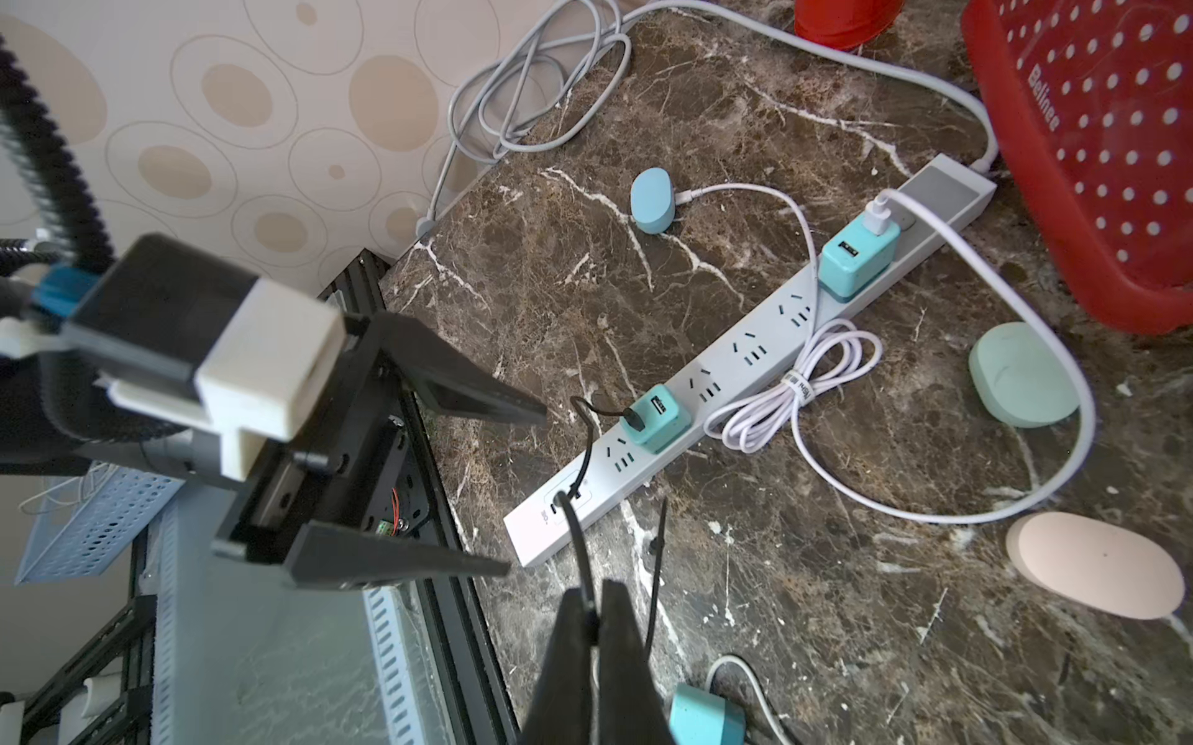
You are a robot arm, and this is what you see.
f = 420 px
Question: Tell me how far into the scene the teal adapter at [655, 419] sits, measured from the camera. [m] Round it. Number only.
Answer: 0.28

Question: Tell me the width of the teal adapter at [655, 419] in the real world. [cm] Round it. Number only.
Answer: 4

